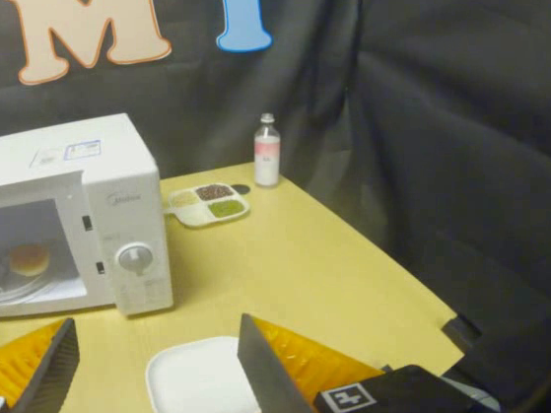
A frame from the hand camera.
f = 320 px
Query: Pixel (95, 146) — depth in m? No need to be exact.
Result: 0.34 meters.
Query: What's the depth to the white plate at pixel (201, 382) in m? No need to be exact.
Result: 0.32 meters.
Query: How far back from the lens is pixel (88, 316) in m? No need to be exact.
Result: 0.37 meters.
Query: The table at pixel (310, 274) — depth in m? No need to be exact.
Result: 0.52 meters.
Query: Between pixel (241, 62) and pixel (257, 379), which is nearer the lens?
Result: Pixel (257, 379).
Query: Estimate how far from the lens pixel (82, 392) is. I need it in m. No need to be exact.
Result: 0.26 meters.
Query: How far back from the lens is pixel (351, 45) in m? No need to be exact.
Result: 0.80 meters.
